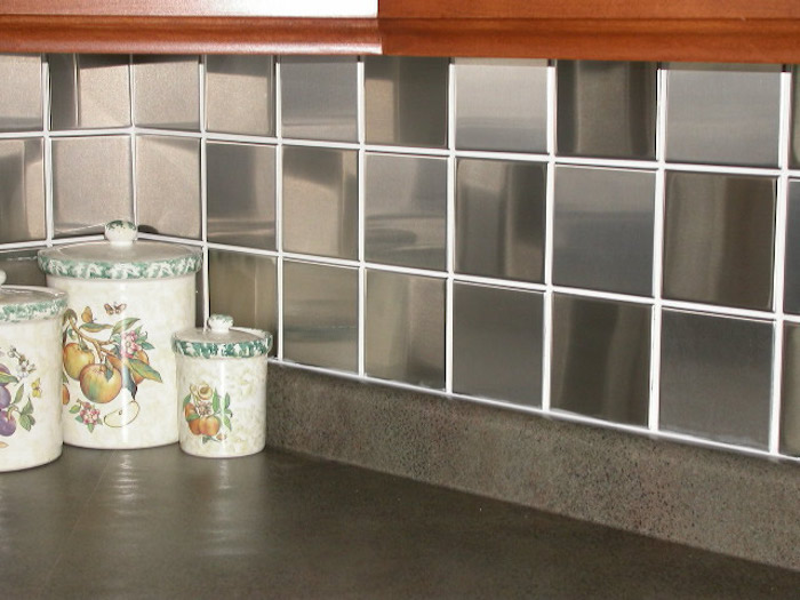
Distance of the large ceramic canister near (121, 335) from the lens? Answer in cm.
Roughly 219.4 cm from the viewpoint.
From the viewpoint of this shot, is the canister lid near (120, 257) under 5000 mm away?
yes
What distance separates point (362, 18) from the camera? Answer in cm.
The depth is 183.5 cm.
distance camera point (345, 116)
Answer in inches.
That's 85.7 in.
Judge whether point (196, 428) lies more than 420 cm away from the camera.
no
